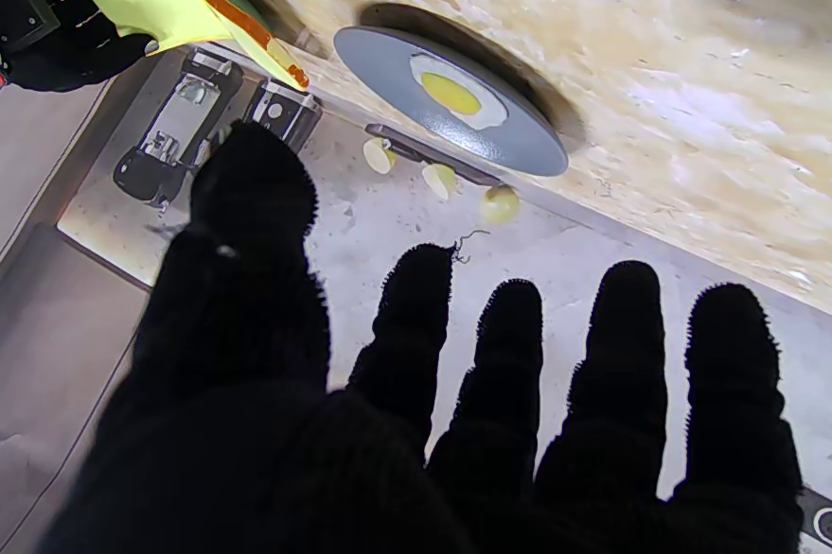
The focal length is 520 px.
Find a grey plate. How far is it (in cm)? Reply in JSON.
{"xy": [506, 148], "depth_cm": 40.3}
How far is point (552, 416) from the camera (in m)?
0.547
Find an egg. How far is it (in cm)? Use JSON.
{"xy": [451, 87], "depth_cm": 34.9}
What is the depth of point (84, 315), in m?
0.651
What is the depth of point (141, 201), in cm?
66.5
